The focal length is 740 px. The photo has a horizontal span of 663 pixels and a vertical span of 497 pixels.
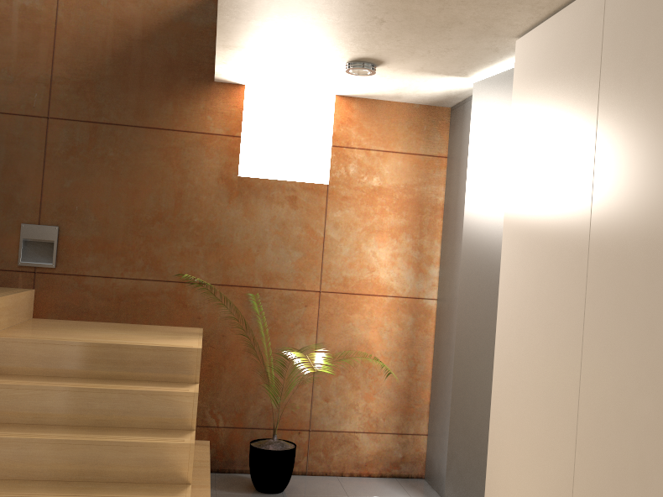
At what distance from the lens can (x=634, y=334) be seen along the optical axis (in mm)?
2344

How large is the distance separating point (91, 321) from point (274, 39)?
7.07ft

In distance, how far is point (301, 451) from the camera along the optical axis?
16.1 ft

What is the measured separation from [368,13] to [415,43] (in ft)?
1.54

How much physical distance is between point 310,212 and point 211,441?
5.29 feet

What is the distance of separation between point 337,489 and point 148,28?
316cm

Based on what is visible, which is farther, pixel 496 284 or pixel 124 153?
pixel 124 153

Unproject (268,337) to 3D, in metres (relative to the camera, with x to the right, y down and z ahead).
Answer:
(-0.41, 0.58, 4.87)

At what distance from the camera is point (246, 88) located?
4.96 metres

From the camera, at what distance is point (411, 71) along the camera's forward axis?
13.8 feet

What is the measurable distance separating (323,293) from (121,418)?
1779 mm

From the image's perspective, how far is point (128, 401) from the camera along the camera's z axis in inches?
138

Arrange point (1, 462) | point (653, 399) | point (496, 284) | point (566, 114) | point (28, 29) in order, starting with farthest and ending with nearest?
point (28, 29) → point (496, 284) → point (1, 462) → point (566, 114) → point (653, 399)

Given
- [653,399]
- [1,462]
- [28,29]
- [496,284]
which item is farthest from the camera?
[28,29]

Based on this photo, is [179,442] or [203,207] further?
[203,207]

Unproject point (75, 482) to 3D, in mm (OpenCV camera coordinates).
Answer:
(-1106, 1011, 3226)

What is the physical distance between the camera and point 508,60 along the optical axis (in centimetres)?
386

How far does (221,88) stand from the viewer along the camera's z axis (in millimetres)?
4830

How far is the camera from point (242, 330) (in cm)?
485

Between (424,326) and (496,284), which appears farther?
(424,326)

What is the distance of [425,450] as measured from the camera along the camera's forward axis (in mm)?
5050

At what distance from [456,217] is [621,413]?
252 cm

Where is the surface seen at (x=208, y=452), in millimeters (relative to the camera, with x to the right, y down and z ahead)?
(-748, 1238, 4537)
